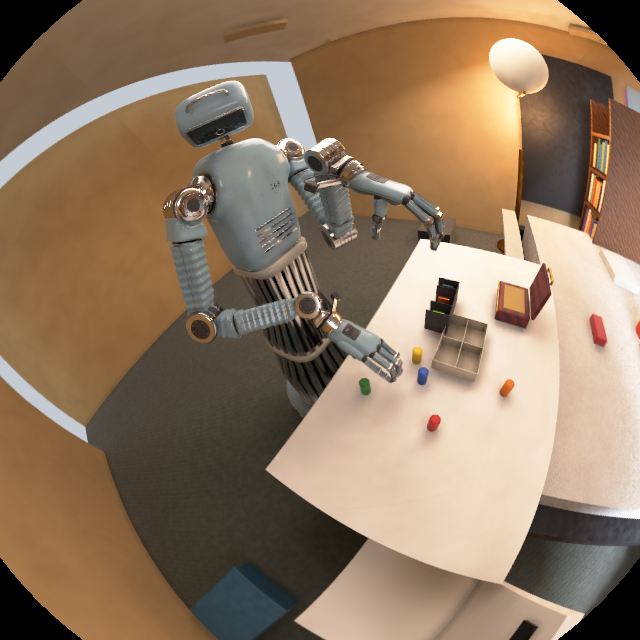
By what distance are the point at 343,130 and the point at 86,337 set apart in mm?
3902

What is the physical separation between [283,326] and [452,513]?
77.3cm

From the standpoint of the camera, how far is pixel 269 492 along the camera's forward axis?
1.095m

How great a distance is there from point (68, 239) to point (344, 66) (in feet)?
11.548

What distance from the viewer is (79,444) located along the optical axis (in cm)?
115.4

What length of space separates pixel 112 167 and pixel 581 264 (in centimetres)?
417.8

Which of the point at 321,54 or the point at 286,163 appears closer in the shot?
the point at 286,163

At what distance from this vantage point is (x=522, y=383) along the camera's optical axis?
1.667 ft

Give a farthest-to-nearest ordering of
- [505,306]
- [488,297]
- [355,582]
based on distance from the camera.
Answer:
[488,297]
[505,306]
[355,582]

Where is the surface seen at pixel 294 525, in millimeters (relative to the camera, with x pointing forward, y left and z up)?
(933, 134, -1080)

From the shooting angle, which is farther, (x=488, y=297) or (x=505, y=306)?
(x=488, y=297)

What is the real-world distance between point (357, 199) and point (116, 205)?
306.9 cm

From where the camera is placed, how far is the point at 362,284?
84.89 inches

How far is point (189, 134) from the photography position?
1.258 feet

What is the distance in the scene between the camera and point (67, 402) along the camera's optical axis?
5.019 ft

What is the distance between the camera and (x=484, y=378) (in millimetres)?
567

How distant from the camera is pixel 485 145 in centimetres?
160.1

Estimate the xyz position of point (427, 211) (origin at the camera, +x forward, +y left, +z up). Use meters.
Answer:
(0.388, -0.202, 0.204)

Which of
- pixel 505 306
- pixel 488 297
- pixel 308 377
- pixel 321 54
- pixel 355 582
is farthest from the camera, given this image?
pixel 321 54

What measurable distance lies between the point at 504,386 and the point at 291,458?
0.606 m

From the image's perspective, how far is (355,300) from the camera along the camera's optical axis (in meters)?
2.028

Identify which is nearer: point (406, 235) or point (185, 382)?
point (185, 382)

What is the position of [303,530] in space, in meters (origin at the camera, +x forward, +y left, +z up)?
(0.905, 0.085, -1.090)
